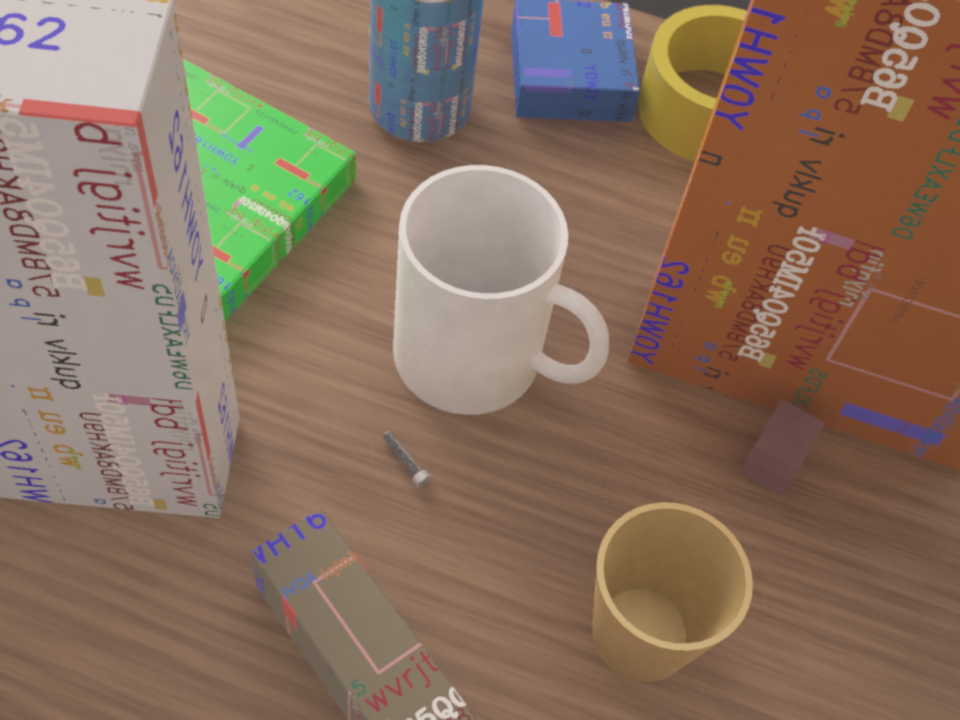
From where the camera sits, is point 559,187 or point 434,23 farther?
point 559,187

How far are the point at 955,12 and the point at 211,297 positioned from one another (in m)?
0.325

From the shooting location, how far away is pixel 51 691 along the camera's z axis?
58.0 cm

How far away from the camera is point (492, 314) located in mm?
599

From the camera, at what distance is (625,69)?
0.793 metres

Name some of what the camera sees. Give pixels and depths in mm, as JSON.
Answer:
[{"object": "mug", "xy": [485, 255], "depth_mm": 689}, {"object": "box", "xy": [574, 60], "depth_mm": 793}]

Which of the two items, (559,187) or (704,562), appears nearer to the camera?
(704,562)

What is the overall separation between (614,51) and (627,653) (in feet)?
1.337

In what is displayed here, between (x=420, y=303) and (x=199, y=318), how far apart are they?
0.410ft

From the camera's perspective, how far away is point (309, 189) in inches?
28.48

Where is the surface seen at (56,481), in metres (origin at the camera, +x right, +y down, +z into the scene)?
(-0.209, 0.060, 0.610)

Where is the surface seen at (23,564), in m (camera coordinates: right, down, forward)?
(-0.226, 0.101, 0.612)

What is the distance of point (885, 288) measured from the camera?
590 mm

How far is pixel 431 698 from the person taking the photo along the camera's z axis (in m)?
0.548

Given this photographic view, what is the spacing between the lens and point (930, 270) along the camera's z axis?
57.0 centimetres

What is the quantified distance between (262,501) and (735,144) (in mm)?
298

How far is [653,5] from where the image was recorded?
2.017 metres

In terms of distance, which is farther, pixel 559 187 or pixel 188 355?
pixel 559 187
